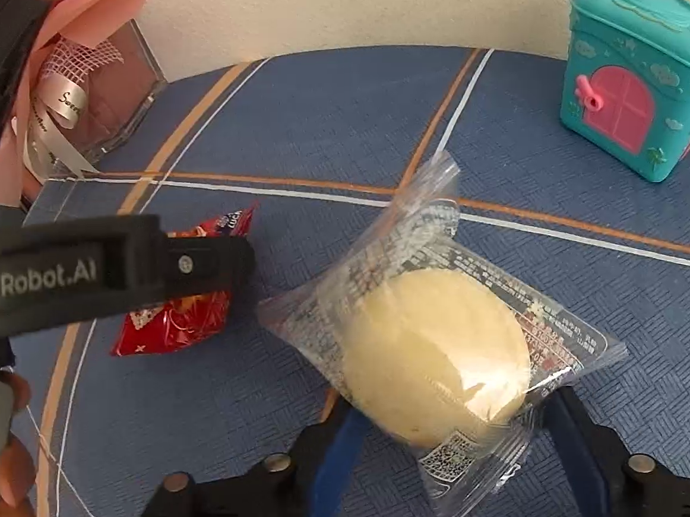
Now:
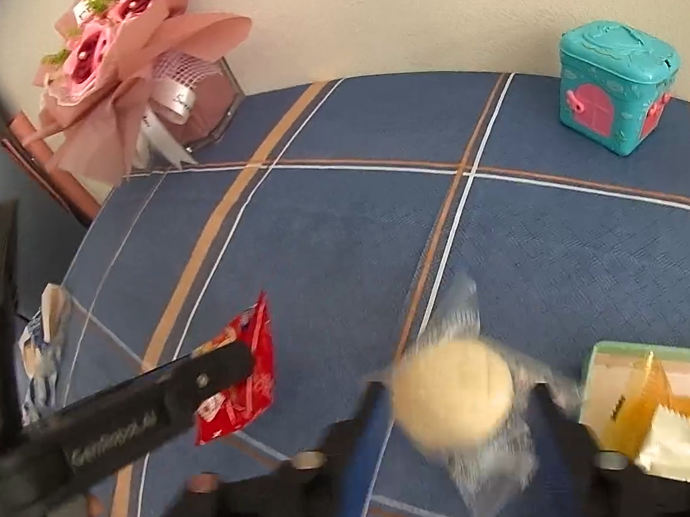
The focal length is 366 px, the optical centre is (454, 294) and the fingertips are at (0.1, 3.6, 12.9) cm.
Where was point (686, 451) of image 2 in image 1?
out of view
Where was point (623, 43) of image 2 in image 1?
[676, 11]
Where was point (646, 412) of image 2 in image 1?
out of view
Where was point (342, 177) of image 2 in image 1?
[234, 203]
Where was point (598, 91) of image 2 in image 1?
[632, 81]
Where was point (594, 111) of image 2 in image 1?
[620, 111]
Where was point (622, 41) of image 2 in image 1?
[673, 7]
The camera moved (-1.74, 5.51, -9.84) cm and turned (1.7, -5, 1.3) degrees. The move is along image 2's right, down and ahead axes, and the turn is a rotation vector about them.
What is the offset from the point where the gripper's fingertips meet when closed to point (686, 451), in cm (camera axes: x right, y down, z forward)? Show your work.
Same point in image 1: out of view, so can't triangulate
Depth by eye ≈ 11.7 cm
Right of the camera ≈ 9.5 cm
Down from the camera ≈ 6.4 cm
Offset = (right, down, depth) - fingertips = (9.5, 6.4, 11.7) - (0.1, 3.6, 12.9) = (9.4, 2.8, -1.2) cm
Would the fingertips close on that exact spot? no
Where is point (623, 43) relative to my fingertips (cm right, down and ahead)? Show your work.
Same point in image 1: (676, 11)
Lens distortion: too large to triangulate
Depth by eye ≈ 19.6 cm
Right of the camera ≈ 12.2 cm
Down from the camera ≈ -18.0 cm
Offset = (right, down, depth) - fingertips = (12.2, -18.0, 19.6) - (0.1, 3.6, 12.9) = (12.1, -21.6, 6.7) cm
Would the fingertips close on that exact spot? no
